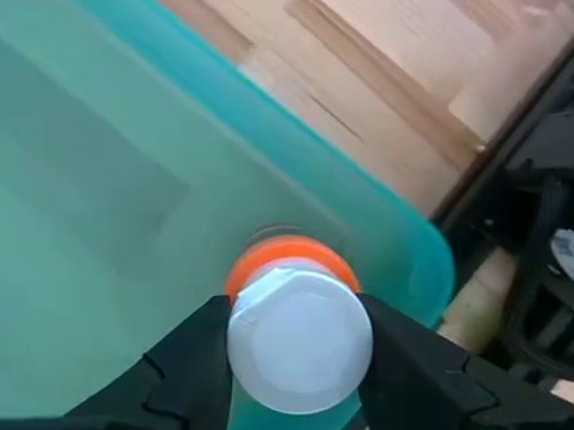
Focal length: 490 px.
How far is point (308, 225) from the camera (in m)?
0.194
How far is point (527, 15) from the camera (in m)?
0.191
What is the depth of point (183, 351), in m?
0.076
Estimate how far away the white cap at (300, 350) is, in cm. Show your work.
Actual size ~ 2.8 cm
Edge pixels: (300, 264), (300, 414)
Size in the image = 414 - 264 = 150 px
Distance = focal length * actual size / size in the image = 490 * 2.8 / 150 = 9.1 cm
